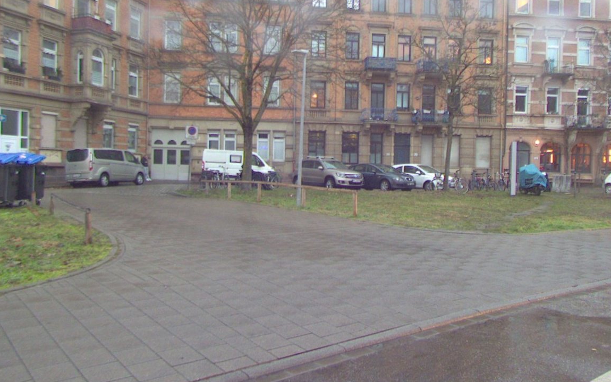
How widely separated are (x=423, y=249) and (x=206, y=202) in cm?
935

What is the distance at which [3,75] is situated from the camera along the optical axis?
84.1ft

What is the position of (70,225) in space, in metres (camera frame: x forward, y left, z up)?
(10.93, 4.88, -0.68)

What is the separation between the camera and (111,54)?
31.1 metres

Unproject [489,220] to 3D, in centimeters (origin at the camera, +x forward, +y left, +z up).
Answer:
(1388, -480, -74)

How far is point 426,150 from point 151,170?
20.1m

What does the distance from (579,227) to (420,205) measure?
5566mm

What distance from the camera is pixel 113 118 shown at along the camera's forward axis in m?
33.4

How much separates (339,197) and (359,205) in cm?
364

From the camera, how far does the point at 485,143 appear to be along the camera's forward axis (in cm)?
4008

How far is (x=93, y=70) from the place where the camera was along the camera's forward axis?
30.2 m

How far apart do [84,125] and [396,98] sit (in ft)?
70.5

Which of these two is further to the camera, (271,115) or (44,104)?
(271,115)

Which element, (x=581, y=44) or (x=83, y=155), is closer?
(x=83, y=155)

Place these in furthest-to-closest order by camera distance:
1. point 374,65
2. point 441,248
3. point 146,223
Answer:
point 374,65 → point 146,223 → point 441,248

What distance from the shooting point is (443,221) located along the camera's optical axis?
43.3ft

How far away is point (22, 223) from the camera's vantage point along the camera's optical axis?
35.8 feet

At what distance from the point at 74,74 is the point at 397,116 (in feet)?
71.4

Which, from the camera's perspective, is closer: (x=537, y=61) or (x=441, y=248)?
(x=441, y=248)

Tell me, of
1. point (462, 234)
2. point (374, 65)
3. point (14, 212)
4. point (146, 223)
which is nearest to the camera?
point (462, 234)

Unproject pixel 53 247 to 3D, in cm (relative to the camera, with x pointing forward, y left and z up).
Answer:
(835, 400, -86)

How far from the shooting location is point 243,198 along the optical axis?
18.6 metres

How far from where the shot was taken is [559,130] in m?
40.5
